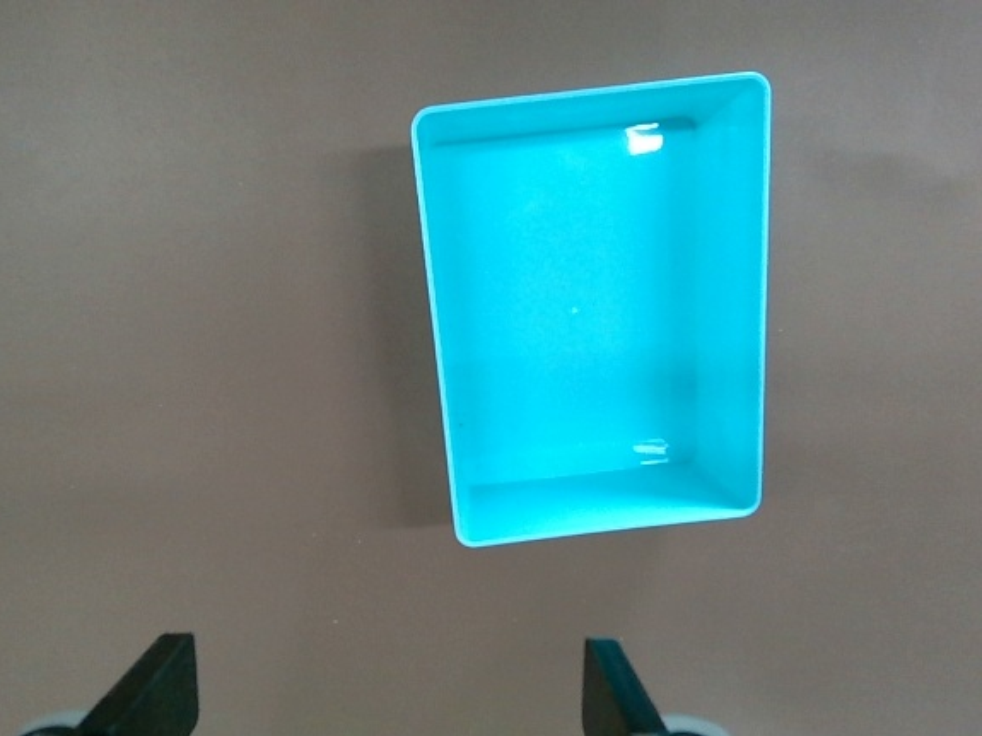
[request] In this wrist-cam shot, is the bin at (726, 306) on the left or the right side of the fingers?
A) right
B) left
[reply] A
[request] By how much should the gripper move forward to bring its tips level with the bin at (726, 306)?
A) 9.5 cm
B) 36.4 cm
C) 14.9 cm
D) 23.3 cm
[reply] B
